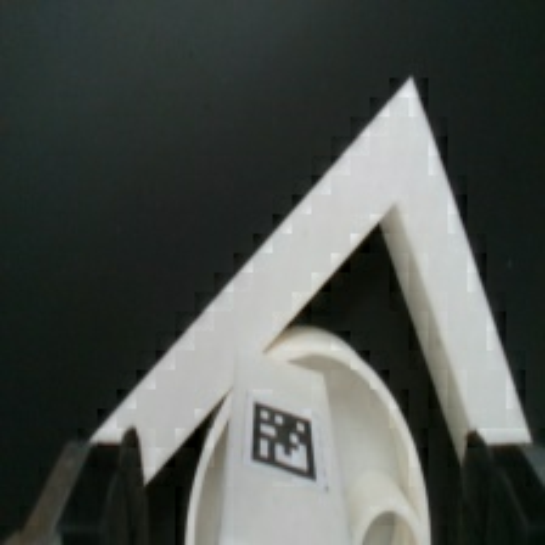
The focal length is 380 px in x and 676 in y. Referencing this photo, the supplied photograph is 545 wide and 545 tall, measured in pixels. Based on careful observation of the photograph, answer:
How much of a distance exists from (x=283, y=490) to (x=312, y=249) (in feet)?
0.204

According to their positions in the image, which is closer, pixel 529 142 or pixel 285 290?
pixel 285 290

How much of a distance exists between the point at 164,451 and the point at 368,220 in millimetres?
96

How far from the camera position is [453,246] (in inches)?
6.11

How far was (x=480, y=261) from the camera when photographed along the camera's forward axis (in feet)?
0.614

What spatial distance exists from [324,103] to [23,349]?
0.154 metres

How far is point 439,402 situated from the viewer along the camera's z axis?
0.618ft

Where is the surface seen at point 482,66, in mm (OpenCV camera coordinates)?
(99, -54, 185)

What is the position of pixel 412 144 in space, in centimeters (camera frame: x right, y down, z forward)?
(5.4, -2.8, 15.4)

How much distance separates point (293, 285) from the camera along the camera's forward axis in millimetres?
153

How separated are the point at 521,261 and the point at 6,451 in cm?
25.1

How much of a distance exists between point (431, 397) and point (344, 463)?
48 millimetres

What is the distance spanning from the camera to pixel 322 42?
18.1cm

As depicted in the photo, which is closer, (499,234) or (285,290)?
(285,290)

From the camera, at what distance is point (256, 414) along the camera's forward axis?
0.124 meters

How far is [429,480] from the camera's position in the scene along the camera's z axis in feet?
0.620

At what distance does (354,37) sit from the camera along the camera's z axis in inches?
7.16

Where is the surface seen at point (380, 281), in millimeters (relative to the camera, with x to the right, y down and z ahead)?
(50, 4, 185)

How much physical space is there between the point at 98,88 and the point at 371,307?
0.140 m

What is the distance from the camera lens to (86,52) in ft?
0.581

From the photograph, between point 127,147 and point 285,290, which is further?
point 127,147
